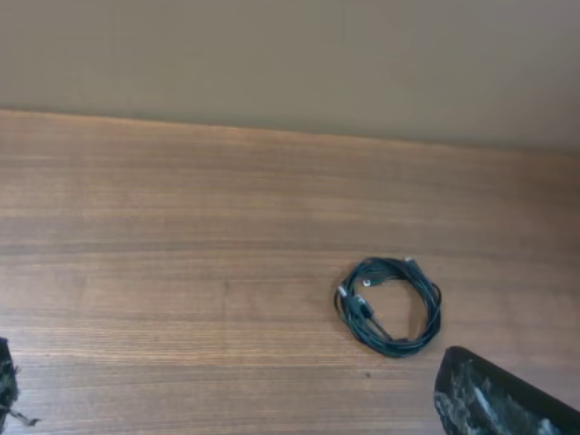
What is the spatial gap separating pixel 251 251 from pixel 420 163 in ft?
1.143

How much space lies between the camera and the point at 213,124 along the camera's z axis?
0.712 meters

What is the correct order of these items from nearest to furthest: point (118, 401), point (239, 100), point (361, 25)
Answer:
1. point (118, 401)
2. point (361, 25)
3. point (239, 100)

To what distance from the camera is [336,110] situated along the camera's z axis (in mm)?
734

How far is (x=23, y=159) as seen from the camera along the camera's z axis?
0.570 metres

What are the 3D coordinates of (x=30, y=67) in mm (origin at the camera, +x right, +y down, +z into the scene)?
(-367, -212, 581)

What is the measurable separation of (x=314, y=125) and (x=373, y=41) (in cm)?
16.5

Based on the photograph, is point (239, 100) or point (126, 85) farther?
point (239, 100)

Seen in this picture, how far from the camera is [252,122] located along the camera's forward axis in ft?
2.392

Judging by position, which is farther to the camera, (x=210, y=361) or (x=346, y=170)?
(x=346, y=170)

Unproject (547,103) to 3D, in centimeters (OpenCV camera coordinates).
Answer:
(42.3, -18.9, 78.9)

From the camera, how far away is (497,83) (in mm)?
737

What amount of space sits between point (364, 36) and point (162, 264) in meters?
0.415

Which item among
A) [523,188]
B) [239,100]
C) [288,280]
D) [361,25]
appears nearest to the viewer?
[288,280]

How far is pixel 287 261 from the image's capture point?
0.581 metres

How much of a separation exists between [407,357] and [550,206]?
1.337 ft

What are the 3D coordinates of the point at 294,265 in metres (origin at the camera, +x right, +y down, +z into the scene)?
(0.003, 0.062, 0.581)

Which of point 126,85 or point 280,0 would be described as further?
point 126,85

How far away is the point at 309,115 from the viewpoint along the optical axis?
73.4cm

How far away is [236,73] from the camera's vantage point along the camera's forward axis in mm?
646

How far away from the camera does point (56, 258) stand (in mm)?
500

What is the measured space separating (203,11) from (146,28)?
81 mm

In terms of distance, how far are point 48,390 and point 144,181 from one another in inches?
11.43
